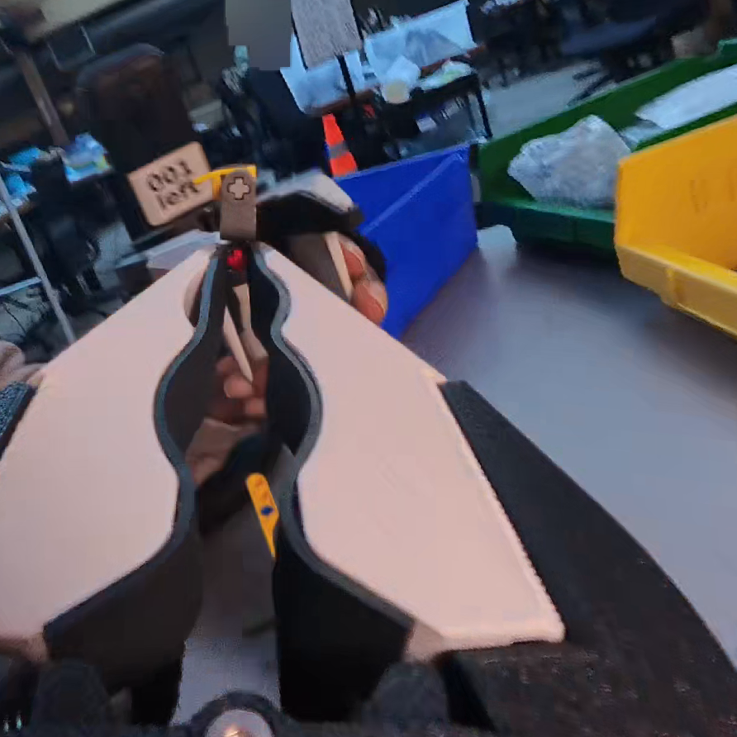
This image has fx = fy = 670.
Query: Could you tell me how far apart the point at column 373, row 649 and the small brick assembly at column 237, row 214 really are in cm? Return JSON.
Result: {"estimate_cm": 9.6}
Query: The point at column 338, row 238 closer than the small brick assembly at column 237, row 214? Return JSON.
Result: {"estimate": false}
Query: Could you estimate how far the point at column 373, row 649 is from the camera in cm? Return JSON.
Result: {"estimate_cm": 7.2}
